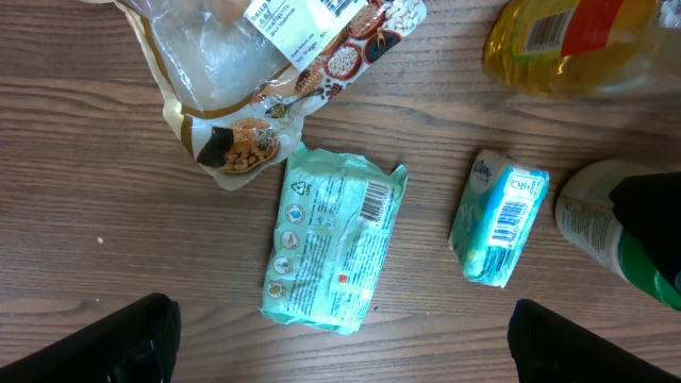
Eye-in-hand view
**Question:** More than 10 cm wide: is that true of the green packet? Answer in JSON.
**Answer:** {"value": false}

**Question:** What is the length of the green packet at its widest or tallest, whichever is longer? [cm] Answer in JSON.
**Answer:** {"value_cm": 12.2}

**Question:** I'd like to know the distance between the yellow bottle @ x=587, y=48 and the green packet @ x=342, y=197. [cm] Answer in JSON.
**Answer:** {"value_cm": 14.0}

